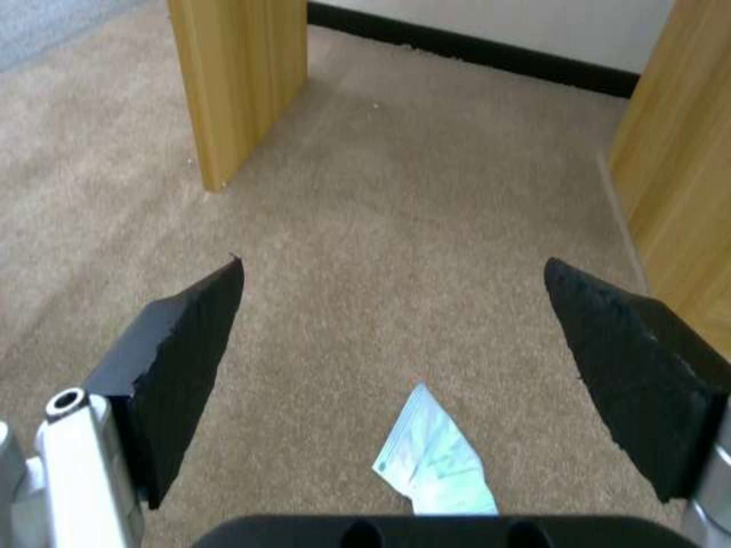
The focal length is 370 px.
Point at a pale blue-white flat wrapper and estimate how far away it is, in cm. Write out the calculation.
Pixel: (434, 461)
Edge pixels: (401, 495), (467, 441)
Size in pixels = √((467 − 401)² + (495 − 441)²) = 85 px
Real size ≈ 7.8 cm
Distance = focal length × real size / size in pixels = 370 × 7.8 / 85 = 34.0 cm
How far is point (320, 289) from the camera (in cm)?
49.0
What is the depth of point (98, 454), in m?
0.062
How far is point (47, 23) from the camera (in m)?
0.912
